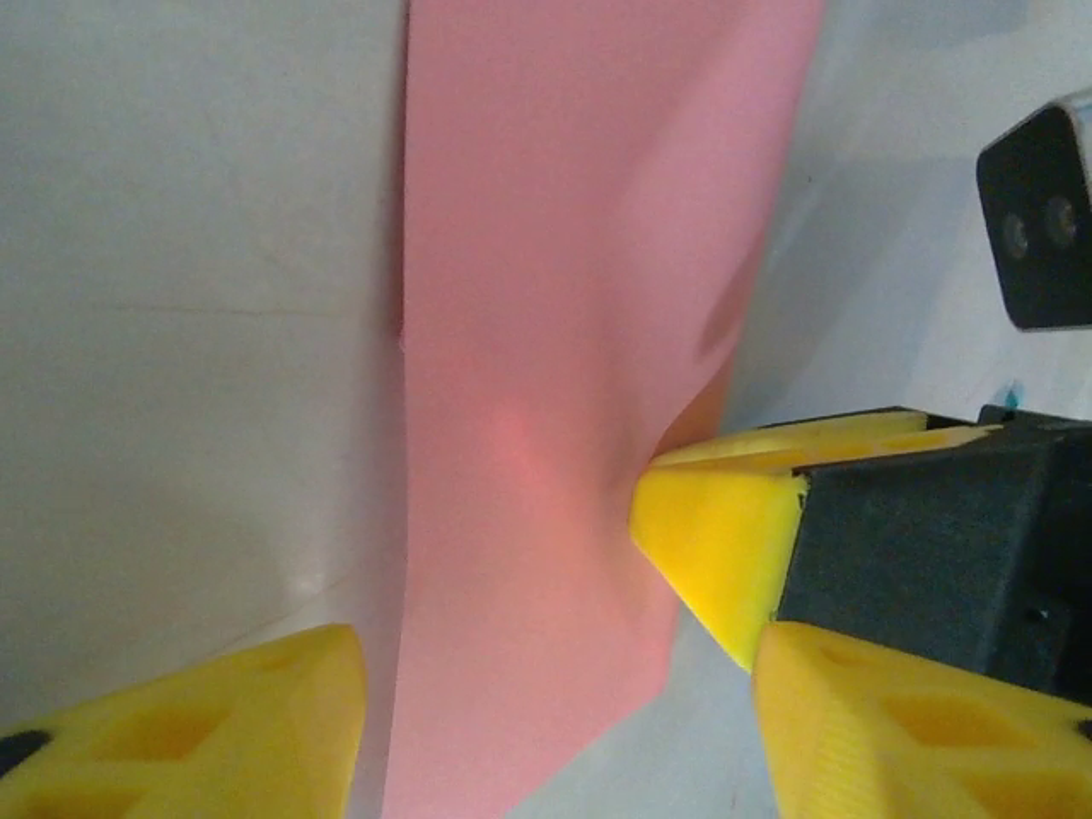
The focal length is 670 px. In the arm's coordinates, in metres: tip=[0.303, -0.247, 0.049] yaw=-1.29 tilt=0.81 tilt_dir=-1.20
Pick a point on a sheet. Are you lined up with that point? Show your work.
Sheet: at (562, 342)
Where the gripper would land, going straight down: (425, 568)
Gap right in the picture ≈ 0.033 m
Gap up in the picture ≈ 0.033 m
Picture right, in the arm's axes = (cos(yaw), sin(yaw)) = (cos(-1.29), sin(-1.29)) = (0.277, -0.961)
Picture up, in the arm's axes = (-sin(yaw), cos(yaw)) = (0.961, 0.277)
Move = gap right × picture right + gap up × picture up = 0.033 × (0.277, -0.961) + 0.033 × (0.961, 0.277) = (0.041, -0.023) m
Target = tip + move = (0.303, -0.247) + (0.041, -0.023) = (0.344, -0.270) m
Length of the move = √(0.041² + (-0.023)²) = 0.047 m
Lined up (within 0.02 m)? 0.047 ≥ 0.02, so no
